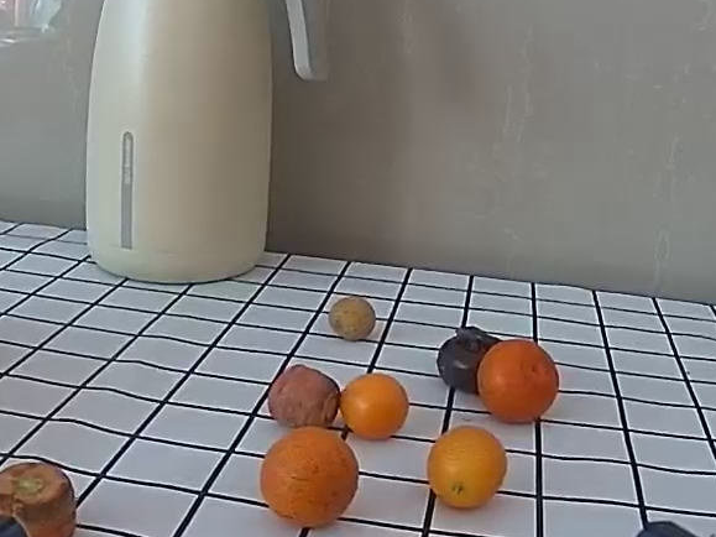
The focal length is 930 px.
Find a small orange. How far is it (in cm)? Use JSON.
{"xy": [463, 465], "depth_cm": 38.5}
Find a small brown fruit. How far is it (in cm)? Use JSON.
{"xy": [304, 394], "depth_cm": 44.5}
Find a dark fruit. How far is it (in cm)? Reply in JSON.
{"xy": [463, 354], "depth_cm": 50.7}
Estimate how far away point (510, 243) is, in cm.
73.7
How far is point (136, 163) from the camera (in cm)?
62.3
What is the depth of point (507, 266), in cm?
74.3
